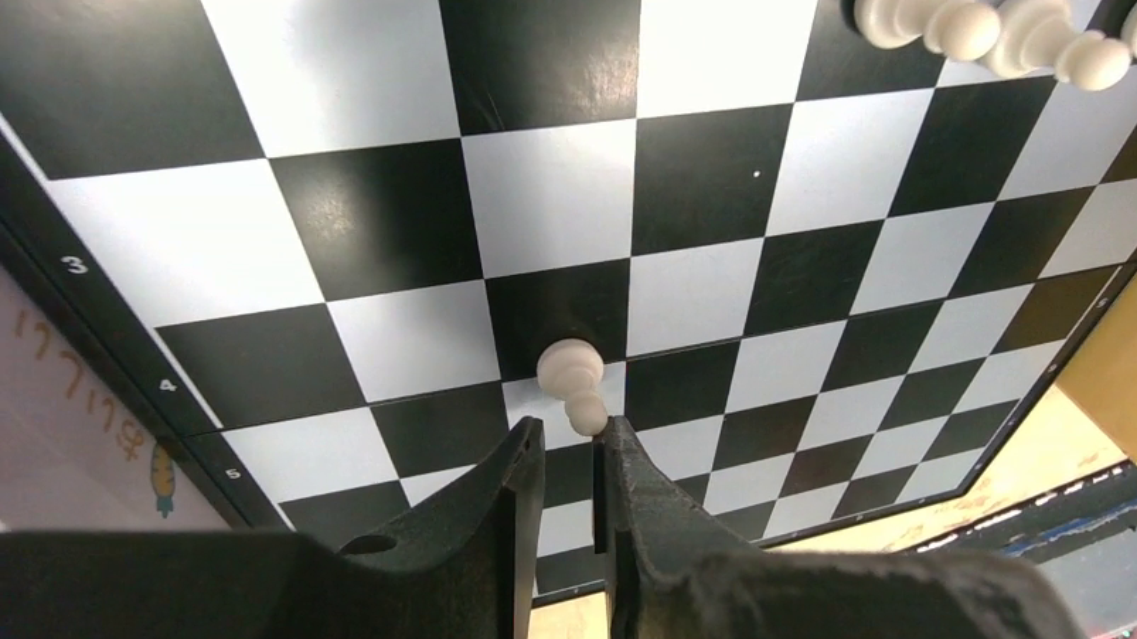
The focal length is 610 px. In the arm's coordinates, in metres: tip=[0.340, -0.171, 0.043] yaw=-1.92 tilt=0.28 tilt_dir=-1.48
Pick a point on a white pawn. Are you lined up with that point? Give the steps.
White pawn: at (1040, 43)
Going straight down, the gripper lands at: (566, 389)
Offset right in the image: about 0.087 m
Offset up in the image: about 0.084 m
Image right, in the arm's axes = (cos(yaw), sin(yaw)) = (cos(-1.92), sin(-1.92)) = (-0.342, -0.940)
Image up, in the arm's axes = (-sin(yaw), cos(yaw)) = (0.940, -0.342)
Move = offset right * image right + offset up * image up = 0.087 * (-0.342, -0.940) + 0.084 * (0.940, -0.342) = (0.049, -0.111) m
Goal = tip + move = (0.340, -0.171) + (0.049, -0.111) = (0.389, -0.282) m
Distance to move = sqrt(0.049^2 + (-0.111)^2) = 0.121 m
Lined up (within 0.02 m)? 0.121 >= 0.02, so no
